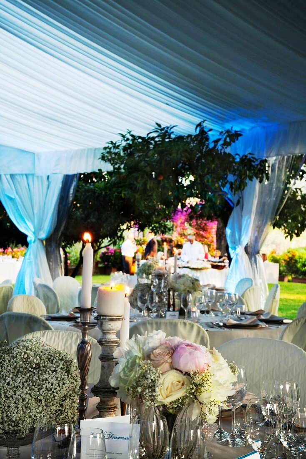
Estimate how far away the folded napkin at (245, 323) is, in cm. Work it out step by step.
Opposite edges: (223, 324), (260, 322)
Physical size ≈ 27.0 cm
Size in pixels = √((260 - 223)² + (324 - 322)²) = 37 px
Focal length ≈ 540 px
Distance = focal length · physical size / size in pixels = 540 · 27.0 / 37 = 394.1 cm
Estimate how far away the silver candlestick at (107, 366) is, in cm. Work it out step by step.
Opposite edges: (109, 315), (102, 417)
Physical size ≈ 29.2 cm
Size in pixels = √((109 - 102)² + (417 - 315)²) = 102 px
Distance = focal length · physical size / size in pixels = 540 · 29.2 / 102 = 154.6 cm
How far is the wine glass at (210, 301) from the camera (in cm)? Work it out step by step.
Opposite edges: (209, 289), (209, 314)
Physical size ≈ 21.2 cm
Size in pixels = 314 - 289 = 25 px
Distance = focal length · physical size / size in pixels = 540 · 21.2 / 25 = 457.9 cm
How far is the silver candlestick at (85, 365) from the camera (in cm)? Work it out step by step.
Opposite edges: (86, 308), (82, 419)
Physical size ≈ 33.1 cm
Size in pixels = √((86 - 82)² + (419 - 308)²) = 111 px
Distance = focal length · physical size / size in pixels = 540 · 33.1 / 111 = 161.0 cm
